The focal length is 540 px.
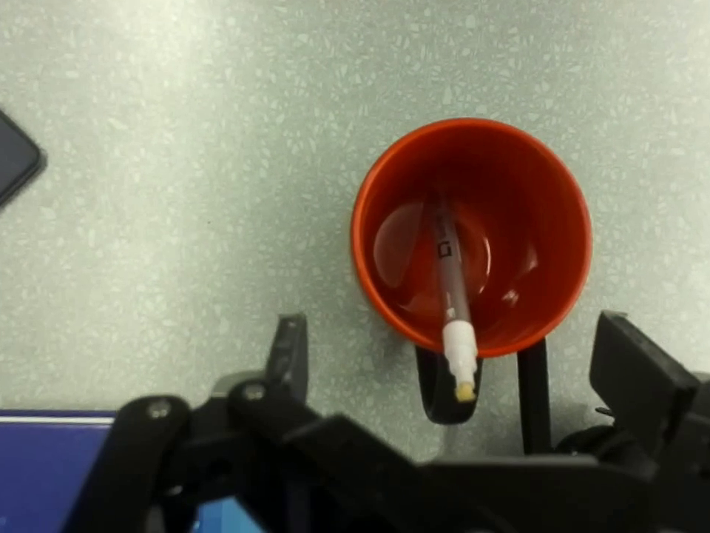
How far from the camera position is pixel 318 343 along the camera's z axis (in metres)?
0.277

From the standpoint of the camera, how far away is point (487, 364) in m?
0.280

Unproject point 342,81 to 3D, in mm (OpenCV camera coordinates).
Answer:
(-7, -99, 290)

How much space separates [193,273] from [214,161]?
6.0 centimetres

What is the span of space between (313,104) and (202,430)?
21.5 cm

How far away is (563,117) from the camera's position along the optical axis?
0.295 meters

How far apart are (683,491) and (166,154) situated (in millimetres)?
265

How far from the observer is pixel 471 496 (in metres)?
0.086

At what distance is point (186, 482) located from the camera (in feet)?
0.351

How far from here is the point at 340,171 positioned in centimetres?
28.6

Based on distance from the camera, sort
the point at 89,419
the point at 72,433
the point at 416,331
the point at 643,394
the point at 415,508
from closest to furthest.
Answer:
the point at 415,508 → the point at 643,394 → the point at 416,331 → the point at 72,433 → the point at 89,419

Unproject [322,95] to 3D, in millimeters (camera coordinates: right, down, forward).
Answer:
(-18, -91, 289)

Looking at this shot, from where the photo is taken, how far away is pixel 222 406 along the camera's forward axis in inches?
4.58

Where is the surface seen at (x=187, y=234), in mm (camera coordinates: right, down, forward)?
(-86, -17, 278)

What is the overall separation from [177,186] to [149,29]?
86 mm

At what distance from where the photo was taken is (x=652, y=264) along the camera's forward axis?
0.952 ft

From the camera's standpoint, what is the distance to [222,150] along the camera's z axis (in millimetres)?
283

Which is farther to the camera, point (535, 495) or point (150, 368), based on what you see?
point (150, 368)

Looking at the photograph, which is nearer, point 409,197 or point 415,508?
point 415,508

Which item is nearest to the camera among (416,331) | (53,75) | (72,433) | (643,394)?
(643,394)

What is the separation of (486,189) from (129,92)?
190 mm

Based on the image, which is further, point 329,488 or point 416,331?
point 416,331

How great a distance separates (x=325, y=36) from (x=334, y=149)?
62mm
